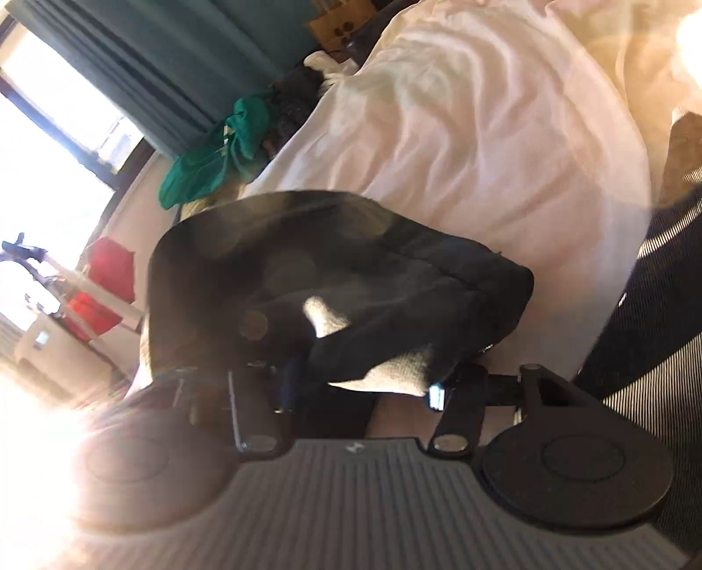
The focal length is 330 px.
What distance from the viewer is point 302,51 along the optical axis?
130.3 centimetres

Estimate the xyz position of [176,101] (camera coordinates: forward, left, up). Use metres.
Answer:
(1.089, 0.761, 0.721)

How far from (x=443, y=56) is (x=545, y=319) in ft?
1.09

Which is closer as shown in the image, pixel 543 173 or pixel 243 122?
pixel 543 173

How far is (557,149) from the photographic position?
0.17 m

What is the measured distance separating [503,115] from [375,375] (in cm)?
22.1

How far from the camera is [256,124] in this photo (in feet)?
3.10

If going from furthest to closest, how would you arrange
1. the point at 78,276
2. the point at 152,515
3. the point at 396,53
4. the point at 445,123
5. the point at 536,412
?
the point at 78,276, the point at 396,53, the point at 445,123, the point at 536,412, the point at 152,515

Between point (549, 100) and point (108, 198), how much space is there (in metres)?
1.74

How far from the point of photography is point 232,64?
1.16 metres

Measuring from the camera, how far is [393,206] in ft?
0.76

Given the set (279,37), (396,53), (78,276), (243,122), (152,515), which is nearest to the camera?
(152,515)

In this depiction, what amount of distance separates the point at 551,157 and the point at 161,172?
1.52 metres

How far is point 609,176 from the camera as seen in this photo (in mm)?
136

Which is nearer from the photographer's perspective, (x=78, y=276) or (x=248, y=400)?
(x=248, y=400)

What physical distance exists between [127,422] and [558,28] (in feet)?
1.32

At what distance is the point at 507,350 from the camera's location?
12.9 cm

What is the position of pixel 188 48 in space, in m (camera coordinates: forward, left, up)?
(1.028, 0.733, 0.970)

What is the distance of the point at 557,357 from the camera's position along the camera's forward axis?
0.11 meters

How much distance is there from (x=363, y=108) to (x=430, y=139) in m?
0.12

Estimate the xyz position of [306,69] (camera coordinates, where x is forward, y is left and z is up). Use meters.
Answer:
(0.979, 0.179, 0.711)

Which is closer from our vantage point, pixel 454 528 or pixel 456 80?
pixel 454 528

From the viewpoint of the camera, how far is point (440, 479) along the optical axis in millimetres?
47
